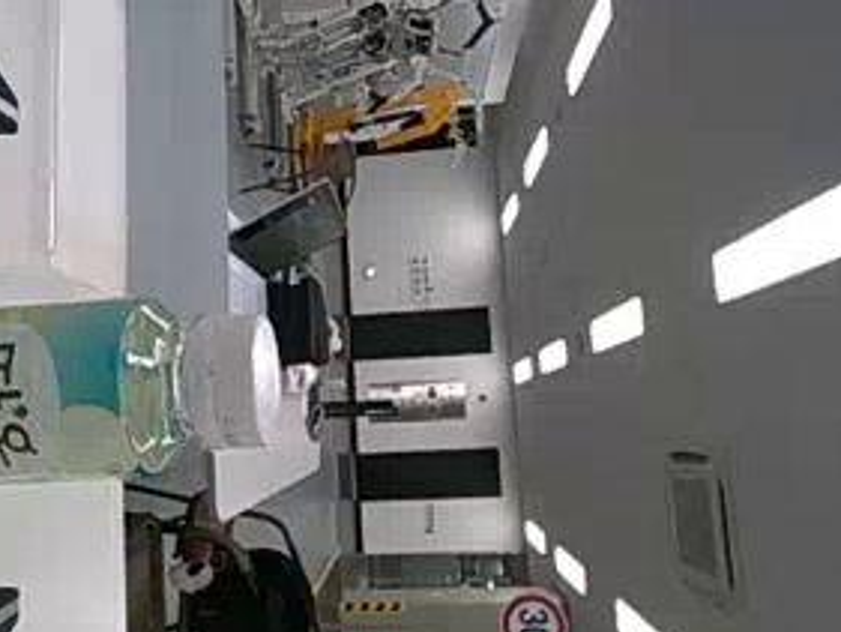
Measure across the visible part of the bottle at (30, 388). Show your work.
Actual size ≈ 4.9 cm
Edges: (25, 309), (36, 479)
Size in the image = √((36 − 25)² + (479 − 309)²) = 170 px
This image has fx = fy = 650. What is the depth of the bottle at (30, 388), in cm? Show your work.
Distance from the camera = focal length × actual size / size in the image = 650 × 4.9 / 170 = 18.7 cm
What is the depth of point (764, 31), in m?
2.87
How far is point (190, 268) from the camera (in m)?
0.50
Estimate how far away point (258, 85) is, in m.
4.58
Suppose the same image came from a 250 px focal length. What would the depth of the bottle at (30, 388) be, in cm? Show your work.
Distance from the camera = focal length × actual size / size in the image = 250 × 4.9 / 170 = 7.2 cm
